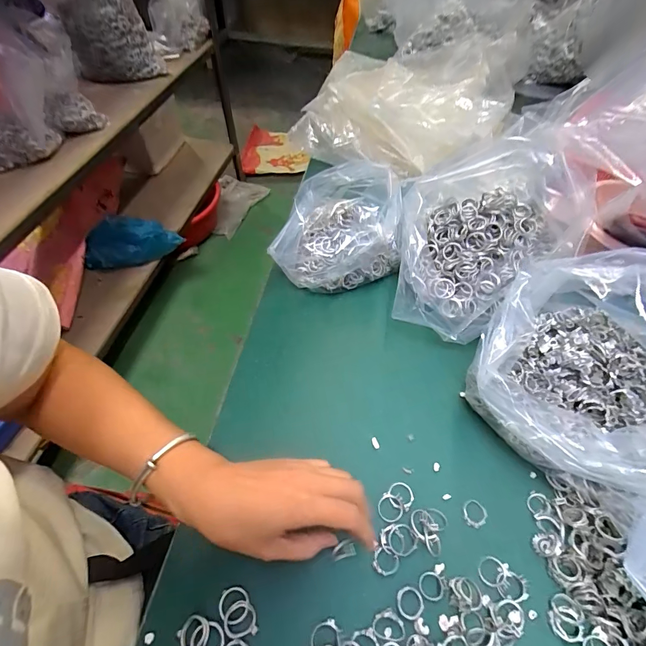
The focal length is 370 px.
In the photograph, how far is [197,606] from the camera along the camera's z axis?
0.886 feet

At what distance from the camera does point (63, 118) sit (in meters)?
0.861

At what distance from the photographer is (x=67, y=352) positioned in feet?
1.057

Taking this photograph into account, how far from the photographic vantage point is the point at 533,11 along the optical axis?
2.690ft

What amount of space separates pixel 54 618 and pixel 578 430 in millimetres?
420

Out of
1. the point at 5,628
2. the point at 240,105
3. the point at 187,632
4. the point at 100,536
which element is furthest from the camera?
the point at 240,105

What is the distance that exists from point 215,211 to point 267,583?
4.489 ft

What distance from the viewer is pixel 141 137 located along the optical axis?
4.110 ft

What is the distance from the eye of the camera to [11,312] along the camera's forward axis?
24.2 cm

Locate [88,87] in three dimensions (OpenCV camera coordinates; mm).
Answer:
(-616, -618, 963)

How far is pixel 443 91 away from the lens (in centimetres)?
70.3

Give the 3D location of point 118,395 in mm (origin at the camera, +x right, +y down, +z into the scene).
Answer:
(-174, 62, 313)

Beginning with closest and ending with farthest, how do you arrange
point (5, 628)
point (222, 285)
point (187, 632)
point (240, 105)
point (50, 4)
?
1. point (5, 628)
2. point (187, 632)
3. point (50, 4)
4. point (222, 285)
5. point (240, 105)

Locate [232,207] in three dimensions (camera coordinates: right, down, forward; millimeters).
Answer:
(-392, -497, 1580)

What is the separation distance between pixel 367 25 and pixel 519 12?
0.339 m

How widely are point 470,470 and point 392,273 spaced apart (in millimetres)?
243

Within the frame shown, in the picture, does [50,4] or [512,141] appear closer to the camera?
[512,141]

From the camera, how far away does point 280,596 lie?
276mm

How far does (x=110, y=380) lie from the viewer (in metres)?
0.319

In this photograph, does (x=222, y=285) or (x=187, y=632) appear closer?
(x=187, y=632)

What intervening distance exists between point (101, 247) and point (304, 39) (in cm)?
163.3

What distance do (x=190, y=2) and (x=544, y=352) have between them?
141.3cm

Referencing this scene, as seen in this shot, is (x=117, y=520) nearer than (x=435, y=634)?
No
